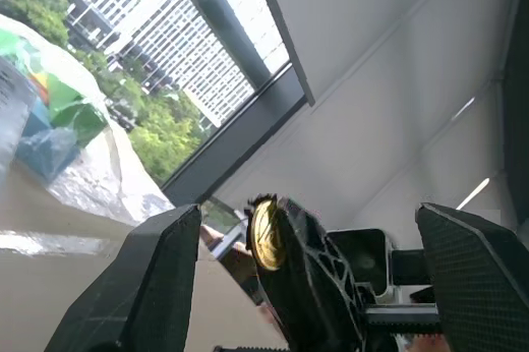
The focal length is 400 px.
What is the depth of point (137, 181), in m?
0.718
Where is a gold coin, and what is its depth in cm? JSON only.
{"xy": [269, 253], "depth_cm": 12.9}
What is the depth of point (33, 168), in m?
0.445
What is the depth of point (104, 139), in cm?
53.6
